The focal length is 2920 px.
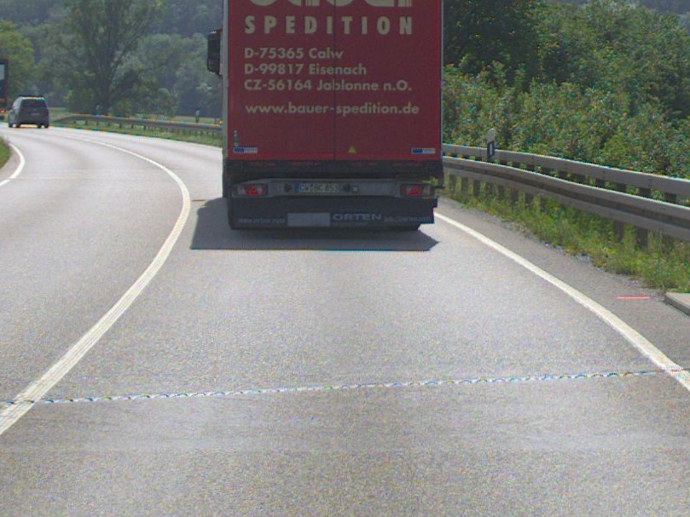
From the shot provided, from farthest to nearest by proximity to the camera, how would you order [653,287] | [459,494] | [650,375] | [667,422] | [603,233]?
[603,233] > [653,287] > [650,375] > [667,422] > [459,494]

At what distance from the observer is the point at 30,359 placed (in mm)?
17820

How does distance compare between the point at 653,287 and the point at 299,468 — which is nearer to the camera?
the point at 299,468

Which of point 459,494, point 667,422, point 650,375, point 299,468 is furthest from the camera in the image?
point 650,375

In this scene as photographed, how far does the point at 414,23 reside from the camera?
3340 cm

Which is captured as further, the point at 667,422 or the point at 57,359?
the point at 57,359

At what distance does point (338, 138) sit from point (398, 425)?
1914cm

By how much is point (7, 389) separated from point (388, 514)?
514 cm

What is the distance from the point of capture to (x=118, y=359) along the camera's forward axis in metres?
17.9

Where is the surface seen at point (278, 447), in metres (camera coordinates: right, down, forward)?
(-0.31, 0.86, 13.48)

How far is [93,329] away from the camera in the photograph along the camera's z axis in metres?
20.1

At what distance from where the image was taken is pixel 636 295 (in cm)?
2415

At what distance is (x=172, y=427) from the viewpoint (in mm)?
14312

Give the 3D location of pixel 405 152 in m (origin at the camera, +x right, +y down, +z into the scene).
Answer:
(0.70, -1.21, 33.61)

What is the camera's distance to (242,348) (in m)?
18.7

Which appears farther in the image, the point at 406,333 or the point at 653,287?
the point at 653,287

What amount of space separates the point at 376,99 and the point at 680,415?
61.5 ft

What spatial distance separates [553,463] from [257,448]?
1465 mm

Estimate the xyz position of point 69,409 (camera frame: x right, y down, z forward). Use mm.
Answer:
(-1419, 772, 15185)

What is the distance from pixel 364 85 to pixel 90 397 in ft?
58.9

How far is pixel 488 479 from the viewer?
1233 cm

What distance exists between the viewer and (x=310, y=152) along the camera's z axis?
33.6m

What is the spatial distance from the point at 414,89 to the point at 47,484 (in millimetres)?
21600
